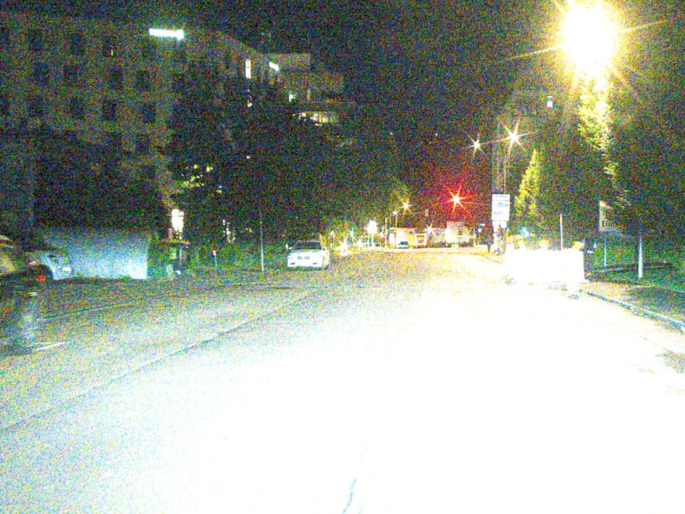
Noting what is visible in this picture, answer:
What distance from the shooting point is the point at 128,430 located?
27.2 feet

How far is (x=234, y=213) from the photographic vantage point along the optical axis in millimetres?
54021

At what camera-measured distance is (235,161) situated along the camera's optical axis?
5575 cm

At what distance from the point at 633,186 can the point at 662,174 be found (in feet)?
12.6

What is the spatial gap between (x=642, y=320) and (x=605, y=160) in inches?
716

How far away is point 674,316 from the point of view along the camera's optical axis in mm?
20243

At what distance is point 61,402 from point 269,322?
912cm

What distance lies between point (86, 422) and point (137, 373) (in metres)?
2.98

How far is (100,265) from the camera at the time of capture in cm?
3737

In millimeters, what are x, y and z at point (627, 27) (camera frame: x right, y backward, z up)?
(7818, -28279, 6007)

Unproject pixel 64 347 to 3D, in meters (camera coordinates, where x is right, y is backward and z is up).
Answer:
(-3.67, -14.42, -1.15)

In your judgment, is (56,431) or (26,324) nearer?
(56,431)

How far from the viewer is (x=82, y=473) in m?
6.87

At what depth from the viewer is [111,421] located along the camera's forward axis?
881 centimetres

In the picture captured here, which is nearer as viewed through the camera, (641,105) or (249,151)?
(641,105)

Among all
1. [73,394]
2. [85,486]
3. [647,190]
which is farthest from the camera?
[647,190]

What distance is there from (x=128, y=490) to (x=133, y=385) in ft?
15.1

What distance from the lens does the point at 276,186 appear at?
183 feet

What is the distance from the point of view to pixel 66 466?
7.06 m

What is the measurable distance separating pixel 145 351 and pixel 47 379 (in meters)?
3.01

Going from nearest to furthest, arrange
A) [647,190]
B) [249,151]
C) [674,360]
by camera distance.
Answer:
[674,360] < [647,190] < [249,151]

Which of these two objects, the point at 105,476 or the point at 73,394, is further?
the point at 73,394

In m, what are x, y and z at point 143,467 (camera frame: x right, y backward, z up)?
(-1.28, -6.99, -1.30)
